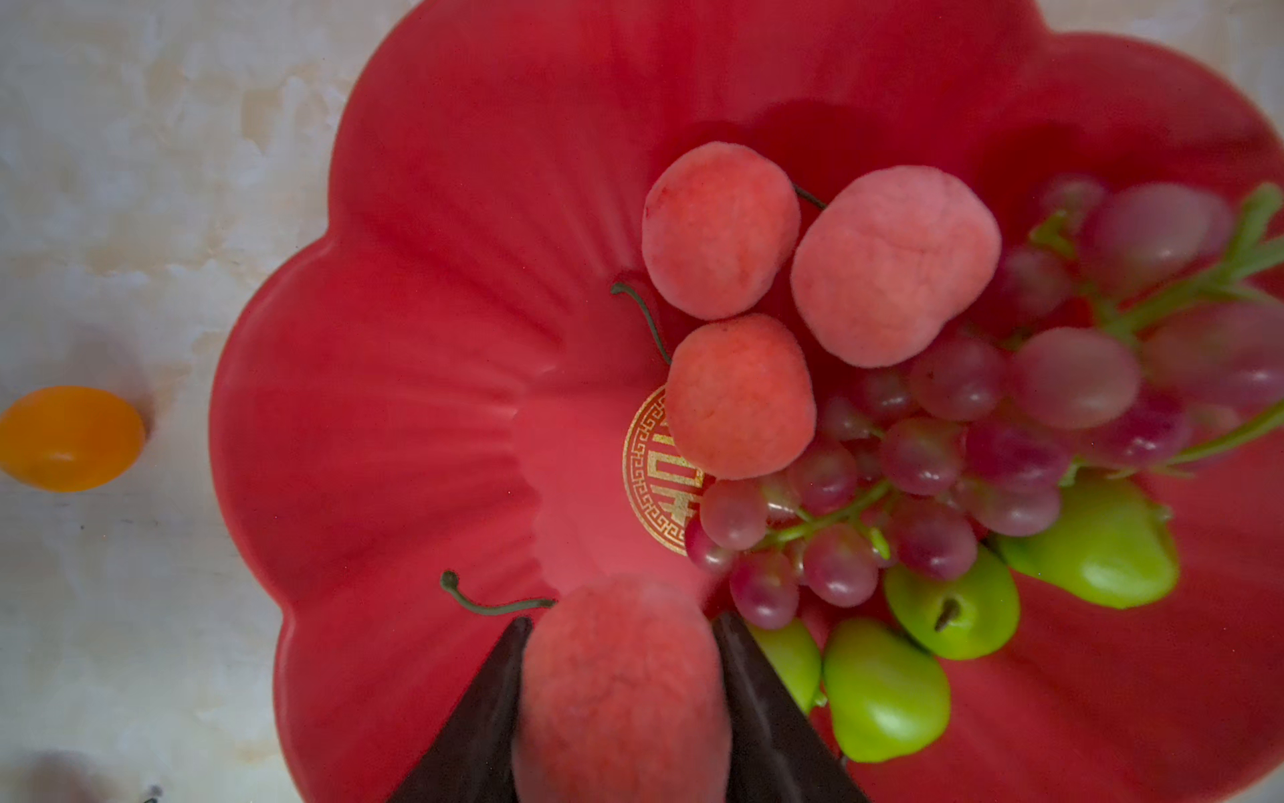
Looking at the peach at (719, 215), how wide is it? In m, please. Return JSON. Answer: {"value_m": 0.039}
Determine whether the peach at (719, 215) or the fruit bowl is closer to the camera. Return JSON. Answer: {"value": "peach"}
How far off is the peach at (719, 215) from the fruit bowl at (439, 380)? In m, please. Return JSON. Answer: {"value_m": 0.093}
